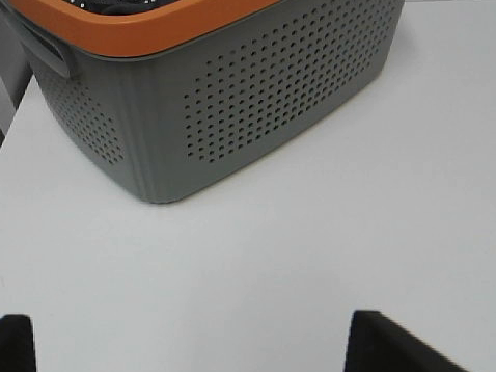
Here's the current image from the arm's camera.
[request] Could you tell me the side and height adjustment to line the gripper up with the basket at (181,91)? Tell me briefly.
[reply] Adjust 0.2 cm to the left and 2.3 cm up.
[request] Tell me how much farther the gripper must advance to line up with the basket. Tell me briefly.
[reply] The basket: 27.8 cm.
